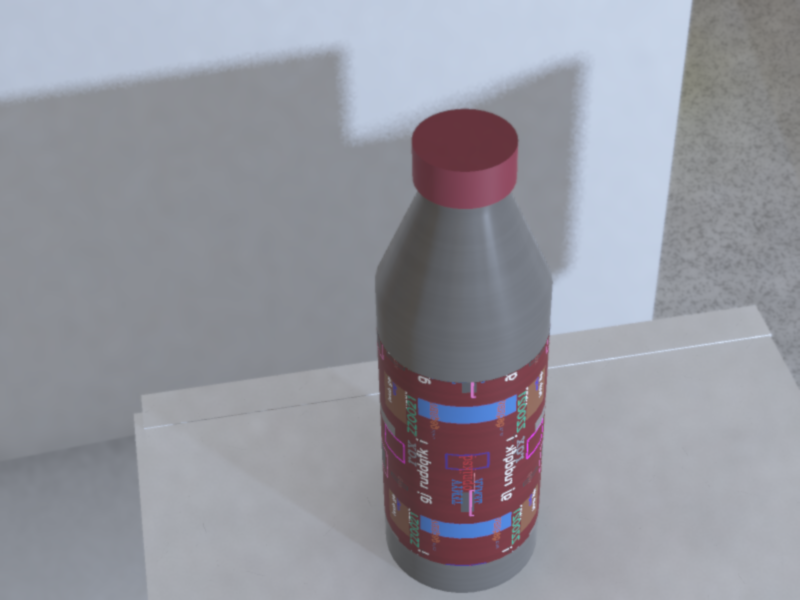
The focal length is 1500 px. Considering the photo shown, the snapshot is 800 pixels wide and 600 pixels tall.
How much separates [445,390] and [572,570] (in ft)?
0.357

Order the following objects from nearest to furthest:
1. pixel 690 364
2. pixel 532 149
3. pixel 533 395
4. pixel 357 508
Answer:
pixel 533 395 < pixel 357 508 < pixel 690 364 < pixel 532 149

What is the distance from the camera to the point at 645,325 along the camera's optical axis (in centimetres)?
61.4

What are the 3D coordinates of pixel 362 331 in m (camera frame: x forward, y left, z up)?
(0.952, 0.024, -0.020)

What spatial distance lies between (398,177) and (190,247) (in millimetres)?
128

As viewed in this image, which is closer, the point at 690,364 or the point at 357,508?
the point at 357,508

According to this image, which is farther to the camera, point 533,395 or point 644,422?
point 644,422

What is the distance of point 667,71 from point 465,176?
0.495 meters

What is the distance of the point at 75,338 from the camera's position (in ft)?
2.940

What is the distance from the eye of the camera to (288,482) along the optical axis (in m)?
0.556

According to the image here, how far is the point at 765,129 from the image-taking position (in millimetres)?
2508

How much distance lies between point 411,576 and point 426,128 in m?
0.174

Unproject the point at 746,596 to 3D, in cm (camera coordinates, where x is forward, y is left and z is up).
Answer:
(51.3, -11.8, -10.1)

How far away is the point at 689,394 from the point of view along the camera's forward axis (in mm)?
585

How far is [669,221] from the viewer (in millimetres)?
2334

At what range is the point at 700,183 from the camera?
240.3 cm

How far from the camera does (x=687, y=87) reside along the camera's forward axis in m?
2.603

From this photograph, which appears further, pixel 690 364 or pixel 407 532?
pixel 690 364

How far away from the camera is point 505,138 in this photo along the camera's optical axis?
16.58 inches

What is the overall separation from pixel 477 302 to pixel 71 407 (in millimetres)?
552

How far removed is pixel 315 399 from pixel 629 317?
1.507ft

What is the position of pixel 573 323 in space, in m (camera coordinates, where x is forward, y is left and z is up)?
(0.995, -0.115, -0.016)

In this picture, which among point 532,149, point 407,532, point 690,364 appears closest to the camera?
point 407,532
